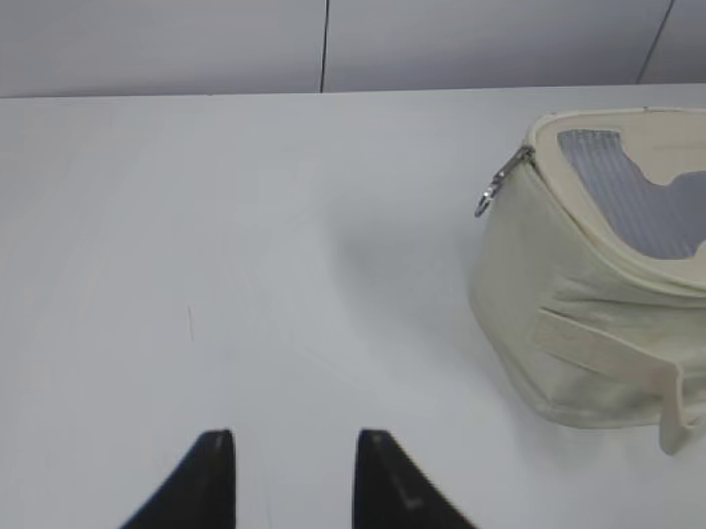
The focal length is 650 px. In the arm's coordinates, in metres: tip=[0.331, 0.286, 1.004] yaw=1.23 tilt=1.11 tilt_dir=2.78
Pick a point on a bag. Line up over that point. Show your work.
Bag: pixel (589, 293)
Where the gripper would land: below the picture
Offset right in the picture: about 0.150 m
Offset up in the picture: about 0.159 m
Picture right, in the arm's axes = (cos(yaw), sin(yaw)) = (cos(1.23), sin(1.23)) = (0.334, 0.942)
Picture up, in the arm's axes = (-sin(yaw), cos(yaw)) = (-0.942, 0.334)
Move = offset right * picture right + offset up * picture up = 0.150 * (0.334, 0.942) + 0.159 * (-0.942, 0.334) = (-0.100, 0.194) m
Goal = tip + move = (0.331, 0.286) + (-0.100, 0.194) = (0.231, 0.480) m
Length of the move = sqrt((-0.100)^2 + 0.194^2) = 0.218 m
Lined up already (within 0.02 m)? 0.218 >= 0.02, so no
